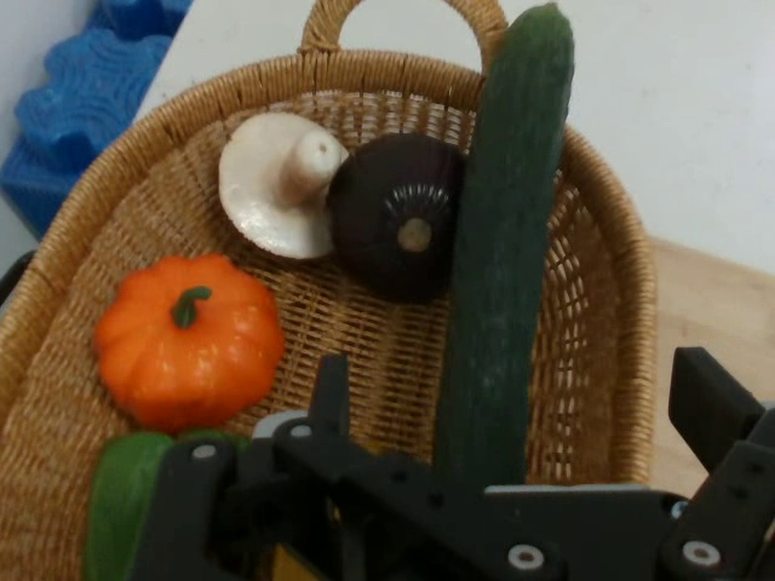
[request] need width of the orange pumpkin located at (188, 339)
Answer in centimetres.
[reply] roughly 8 centimetres
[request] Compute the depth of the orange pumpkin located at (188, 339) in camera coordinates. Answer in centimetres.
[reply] About 32 centimetres from the camera.
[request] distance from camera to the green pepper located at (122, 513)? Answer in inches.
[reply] It's about 11 inches away.
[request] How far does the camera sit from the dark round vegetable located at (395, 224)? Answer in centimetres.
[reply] Estimated at 33 centimetres.
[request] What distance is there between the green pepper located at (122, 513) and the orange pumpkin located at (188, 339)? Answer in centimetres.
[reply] They're about 8 centimetres apart.
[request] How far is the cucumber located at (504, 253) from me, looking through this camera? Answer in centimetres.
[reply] The depth is 29 centimetres.
